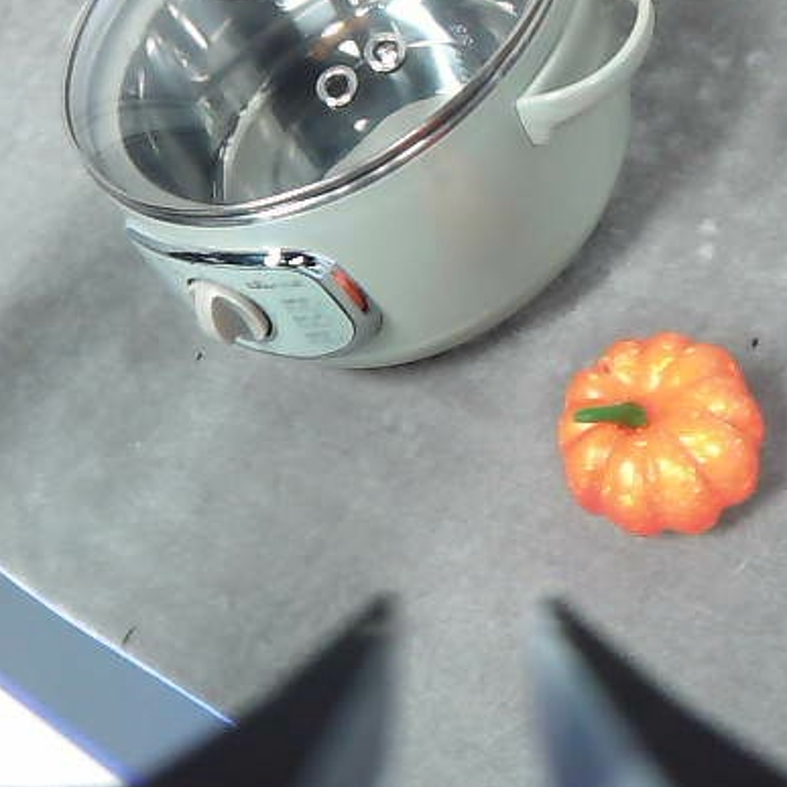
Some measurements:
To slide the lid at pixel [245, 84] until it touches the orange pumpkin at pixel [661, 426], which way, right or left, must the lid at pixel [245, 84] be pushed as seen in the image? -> right
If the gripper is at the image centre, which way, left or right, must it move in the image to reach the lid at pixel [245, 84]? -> left
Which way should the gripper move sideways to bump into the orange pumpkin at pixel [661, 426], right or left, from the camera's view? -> right
